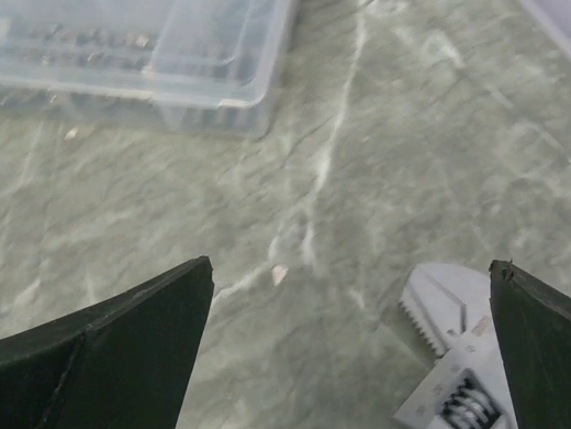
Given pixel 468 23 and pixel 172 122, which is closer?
pixel 172 122

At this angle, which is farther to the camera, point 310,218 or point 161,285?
point 310,218

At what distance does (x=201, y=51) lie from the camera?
227 millimetres

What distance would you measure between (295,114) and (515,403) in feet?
0.584

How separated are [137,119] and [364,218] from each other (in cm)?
12.5

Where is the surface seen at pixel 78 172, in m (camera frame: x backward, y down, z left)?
(-0.251, -0.021, 0.099)

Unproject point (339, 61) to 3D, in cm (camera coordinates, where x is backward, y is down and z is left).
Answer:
(-26.5, -8.6, -3.1)

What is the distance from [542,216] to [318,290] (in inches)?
4.39

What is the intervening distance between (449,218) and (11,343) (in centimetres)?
17.6

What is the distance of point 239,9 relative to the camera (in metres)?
0.240

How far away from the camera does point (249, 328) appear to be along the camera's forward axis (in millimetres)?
205

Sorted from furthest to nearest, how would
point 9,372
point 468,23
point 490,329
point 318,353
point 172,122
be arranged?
1. point 468,23
2. point 172,122
3. point 318,353
4. point 490,329
5. point 9,372

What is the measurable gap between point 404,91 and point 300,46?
6.7cm

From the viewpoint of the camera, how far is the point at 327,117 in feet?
0.816

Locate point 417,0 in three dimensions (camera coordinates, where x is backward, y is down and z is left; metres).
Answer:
(-0.281, -0.131, -0.081)

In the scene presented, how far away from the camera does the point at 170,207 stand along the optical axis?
0.774 ft

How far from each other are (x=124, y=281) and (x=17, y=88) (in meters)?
0.118

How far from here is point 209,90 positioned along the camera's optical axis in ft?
0.713

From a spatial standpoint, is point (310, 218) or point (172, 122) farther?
point (172, 122)

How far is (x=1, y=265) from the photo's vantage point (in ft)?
0.763

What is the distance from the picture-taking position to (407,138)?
237 millimetres

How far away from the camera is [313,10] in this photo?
0.285 metres

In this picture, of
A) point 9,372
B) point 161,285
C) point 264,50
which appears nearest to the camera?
point 9,372
